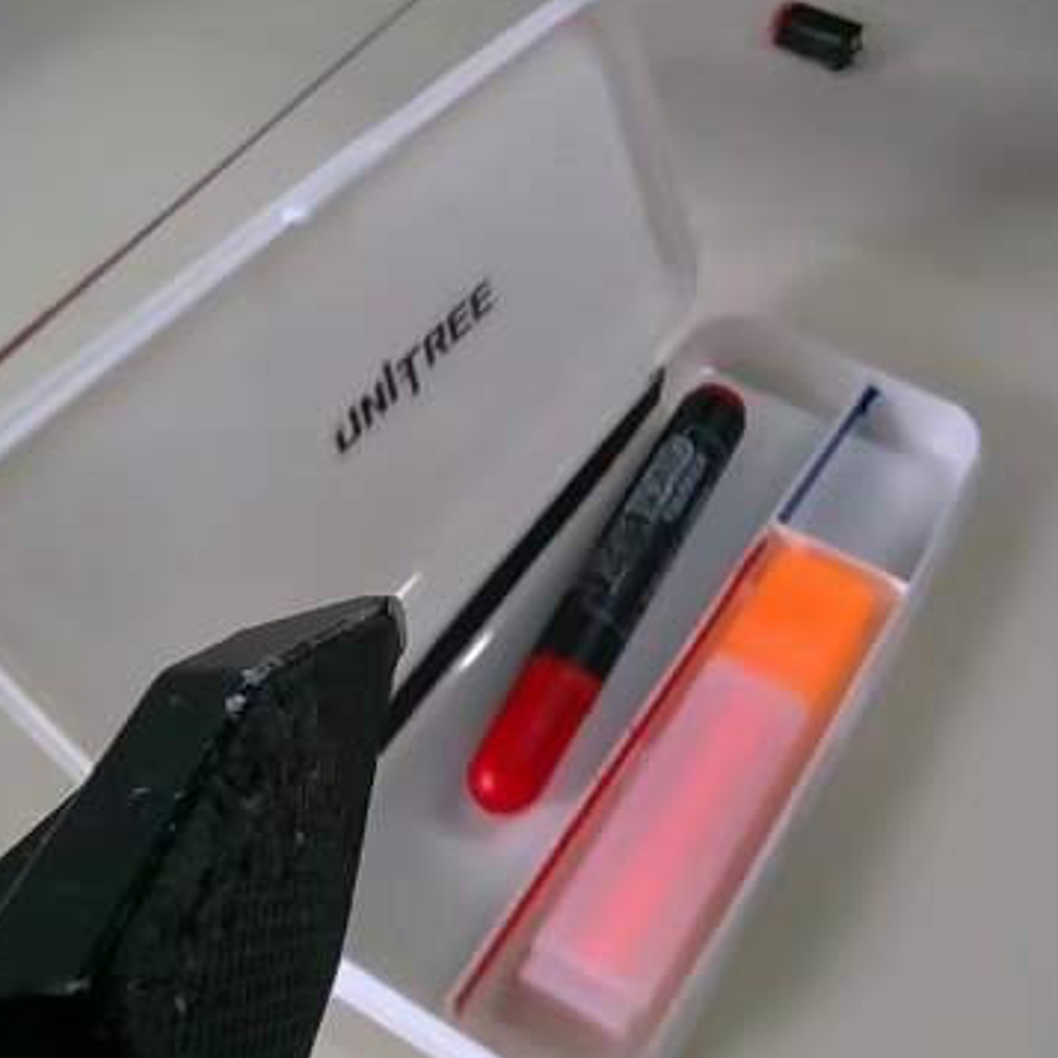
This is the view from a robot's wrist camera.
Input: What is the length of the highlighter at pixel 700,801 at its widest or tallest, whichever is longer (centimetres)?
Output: about 11.4 cm
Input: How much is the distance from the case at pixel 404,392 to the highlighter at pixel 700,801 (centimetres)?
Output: about 10.4 cm
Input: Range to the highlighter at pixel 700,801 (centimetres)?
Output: about 24.0 cm
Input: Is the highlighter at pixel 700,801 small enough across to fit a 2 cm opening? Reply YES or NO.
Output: NO
